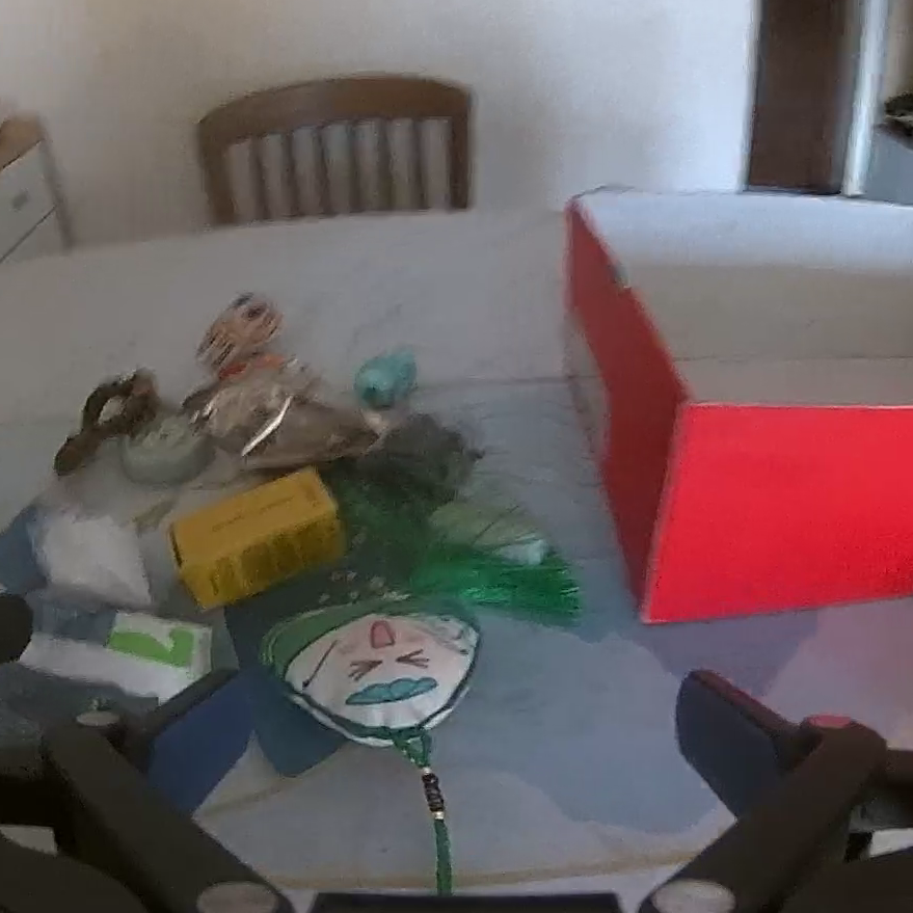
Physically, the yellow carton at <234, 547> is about 7.4 centimeters in length.
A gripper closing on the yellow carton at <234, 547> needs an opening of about 4.2 centimeters.
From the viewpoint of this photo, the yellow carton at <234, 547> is 32.1 centimeters away.
